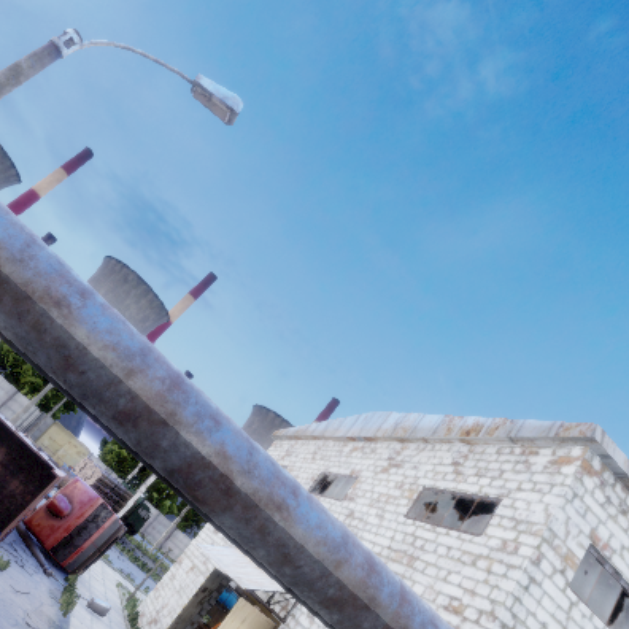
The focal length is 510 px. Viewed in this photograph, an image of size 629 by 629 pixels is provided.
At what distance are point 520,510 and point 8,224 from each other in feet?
35.7

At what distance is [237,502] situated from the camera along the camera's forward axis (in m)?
3.13

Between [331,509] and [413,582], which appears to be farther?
[331,509]

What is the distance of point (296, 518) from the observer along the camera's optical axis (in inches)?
128

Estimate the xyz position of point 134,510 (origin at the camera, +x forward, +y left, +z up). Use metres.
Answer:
(43.72, 16.44, -18.03)

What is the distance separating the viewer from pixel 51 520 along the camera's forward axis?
1970cm

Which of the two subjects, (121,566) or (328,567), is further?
(121,566)

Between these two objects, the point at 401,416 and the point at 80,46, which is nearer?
the point at 80,46

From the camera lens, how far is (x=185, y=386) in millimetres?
3205

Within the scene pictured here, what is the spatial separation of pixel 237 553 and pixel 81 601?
270 inches

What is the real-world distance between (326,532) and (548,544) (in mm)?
8361

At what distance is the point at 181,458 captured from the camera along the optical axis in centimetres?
306

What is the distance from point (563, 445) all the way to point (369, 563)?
9380 mm

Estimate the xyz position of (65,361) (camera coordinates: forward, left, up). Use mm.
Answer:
(2929, 1487, -293)

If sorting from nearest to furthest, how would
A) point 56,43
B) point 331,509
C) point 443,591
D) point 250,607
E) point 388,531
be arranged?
point 56,43
point 443,591
point 250,607
point 388,531
point 331,509

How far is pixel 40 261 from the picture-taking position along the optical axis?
117 inches

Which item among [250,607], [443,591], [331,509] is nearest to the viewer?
[443,591]

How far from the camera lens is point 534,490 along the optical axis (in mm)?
10817

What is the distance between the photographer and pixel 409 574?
1140 cm

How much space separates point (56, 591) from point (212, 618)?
99.1 ft

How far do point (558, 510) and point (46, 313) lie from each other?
10.3 meters

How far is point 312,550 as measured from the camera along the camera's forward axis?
3235 mm

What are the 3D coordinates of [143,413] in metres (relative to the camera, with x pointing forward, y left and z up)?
(3.01, 1.05, -0.62)
